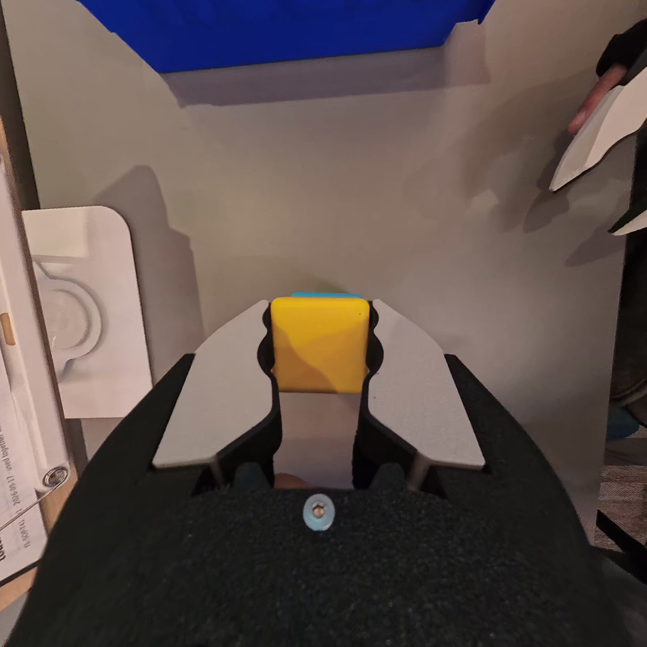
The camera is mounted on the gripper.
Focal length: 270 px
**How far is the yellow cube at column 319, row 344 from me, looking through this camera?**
11.4 centimetres.

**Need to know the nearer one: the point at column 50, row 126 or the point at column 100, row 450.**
The point at column 100, row 450.

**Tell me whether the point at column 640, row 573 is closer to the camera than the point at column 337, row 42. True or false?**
False.

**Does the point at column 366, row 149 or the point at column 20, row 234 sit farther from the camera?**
The point at column 366, row 149.

